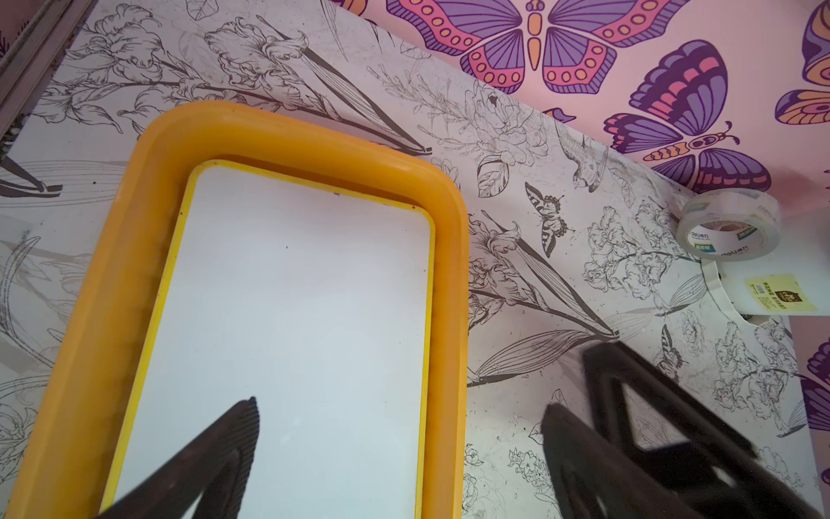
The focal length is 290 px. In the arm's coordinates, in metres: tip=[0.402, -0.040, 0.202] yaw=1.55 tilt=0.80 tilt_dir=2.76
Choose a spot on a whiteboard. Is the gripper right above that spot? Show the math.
Whiteboard: pixel (295, 321)
Where the gripper would land: (332, 370)
Gap right in the picture ≈ -0.034 m
Gap up in the picture ≈ 0.037 m
Picture right, in the arm's axes = (cos(yaw), sin(yaw)) = (cos(1.55), sin(1.55)) = (0.021, 1.000)
Picture up, in the arm's axes = (-sin(yaw), cos(yaw)) = (-1.000, 0.021)
Move = gap right · picture right + gap up · picture up = -0.034 · (0.021, 1.000) + 0.037 · (-1.000, 0.021) = (-0.038, -0.033) m
Goal = tip + move = (0.402, -0.040) + (-0.038, -0.033) = (0.364, -0.073) m
Length of the move = √((-0.038)² + (-0.033)²) = 0.050 m
Lined up (within 0.02 m)? 0.050 ≥ 0.02, so no
